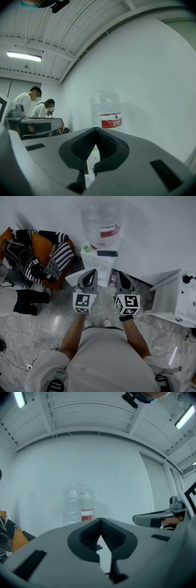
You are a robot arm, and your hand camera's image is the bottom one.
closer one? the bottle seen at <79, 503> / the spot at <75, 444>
the bottle seen at <79, 503>
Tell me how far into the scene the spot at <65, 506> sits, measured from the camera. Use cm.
36.8 centimeters
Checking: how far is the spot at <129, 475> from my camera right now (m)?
0.819 meters
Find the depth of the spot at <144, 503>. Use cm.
72.2 centimeters
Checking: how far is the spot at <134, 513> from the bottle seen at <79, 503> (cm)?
72.1 centimeters
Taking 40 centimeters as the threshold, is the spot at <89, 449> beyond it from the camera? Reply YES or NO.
YES
